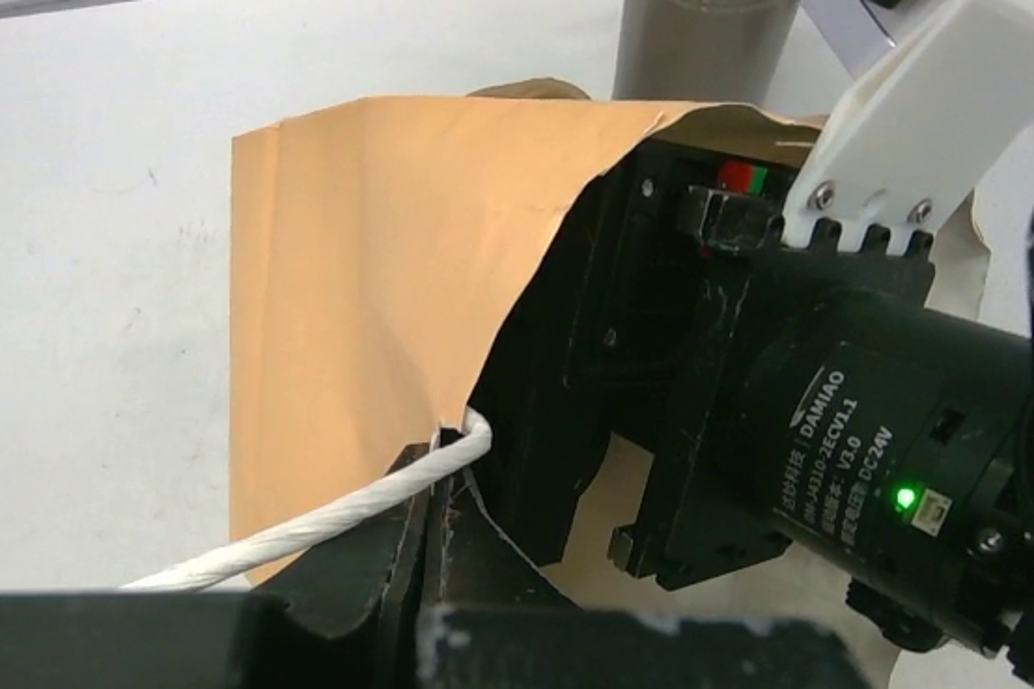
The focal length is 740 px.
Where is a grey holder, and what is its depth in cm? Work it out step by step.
Pixel: (698, 40)
Opposite edges: (623, 9), (793, 16)
Size in the image = √((793 − 623)² + (16 − 9)²) = 170 px
True size ≈ 9.6 cm
Depth = focal length × true size / size in the image = 740 × 9.6 / 170 = 41.8 cm
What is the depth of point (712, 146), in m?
0.15
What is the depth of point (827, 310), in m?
0.15
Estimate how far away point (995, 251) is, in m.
0.47
